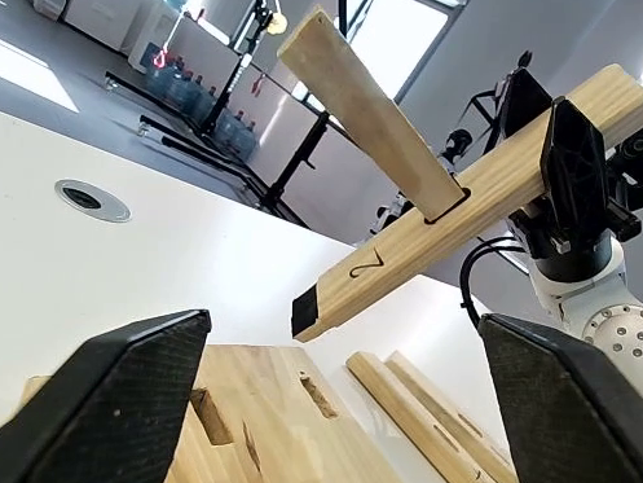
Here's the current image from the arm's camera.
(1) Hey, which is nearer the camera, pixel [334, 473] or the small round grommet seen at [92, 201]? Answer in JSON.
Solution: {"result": "pixel [334, 473]"}
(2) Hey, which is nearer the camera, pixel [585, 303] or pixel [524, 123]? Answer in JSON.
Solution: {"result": "pixel [524, 123]"}
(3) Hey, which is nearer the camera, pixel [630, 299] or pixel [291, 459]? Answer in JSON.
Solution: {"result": "pixel [291, 459]"}
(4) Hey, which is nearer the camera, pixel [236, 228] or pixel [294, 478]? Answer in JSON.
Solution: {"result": "pixel [294, 478]"}
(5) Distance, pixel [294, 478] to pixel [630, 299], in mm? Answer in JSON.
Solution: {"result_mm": 266}
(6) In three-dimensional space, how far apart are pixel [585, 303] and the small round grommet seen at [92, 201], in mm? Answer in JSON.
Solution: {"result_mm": 415}
